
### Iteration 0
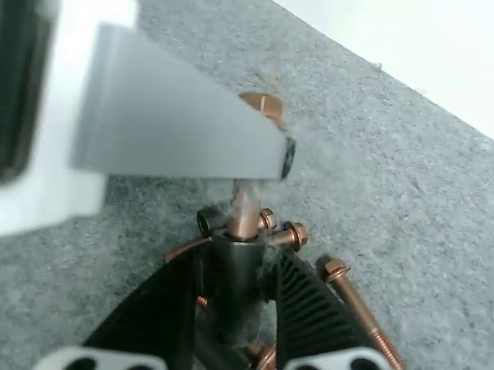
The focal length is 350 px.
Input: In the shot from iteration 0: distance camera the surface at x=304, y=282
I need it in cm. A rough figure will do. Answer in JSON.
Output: {"result_cm": 10}

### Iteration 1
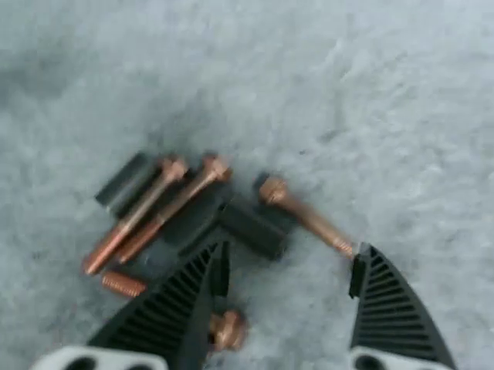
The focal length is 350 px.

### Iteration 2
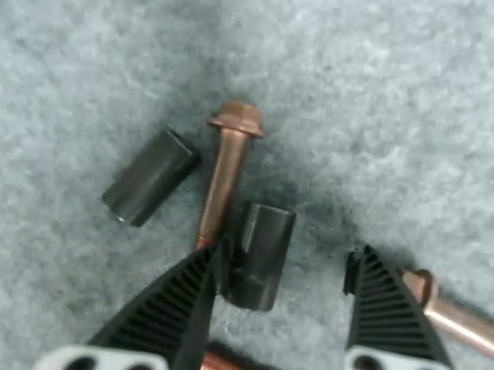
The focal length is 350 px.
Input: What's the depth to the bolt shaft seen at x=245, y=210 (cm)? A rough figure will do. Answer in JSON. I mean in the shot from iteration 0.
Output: {"result_cm": 11}
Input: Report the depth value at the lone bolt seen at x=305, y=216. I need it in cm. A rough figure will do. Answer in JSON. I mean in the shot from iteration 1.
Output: {"result_cm": 17}
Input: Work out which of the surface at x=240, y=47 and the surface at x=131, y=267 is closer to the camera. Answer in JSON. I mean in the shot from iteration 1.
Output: {"result": "surface at x=131, y=267"}
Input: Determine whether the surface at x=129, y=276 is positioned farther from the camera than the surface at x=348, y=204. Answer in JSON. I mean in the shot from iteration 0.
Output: {"result": false}
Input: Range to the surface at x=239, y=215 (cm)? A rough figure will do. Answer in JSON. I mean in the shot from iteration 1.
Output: {"result_cm": 17}
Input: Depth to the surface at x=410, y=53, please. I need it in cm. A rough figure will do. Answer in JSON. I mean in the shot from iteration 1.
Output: {"result_cm": 22}
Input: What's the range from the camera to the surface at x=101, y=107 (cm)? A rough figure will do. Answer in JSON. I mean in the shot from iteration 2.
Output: {"result_cm": 13}
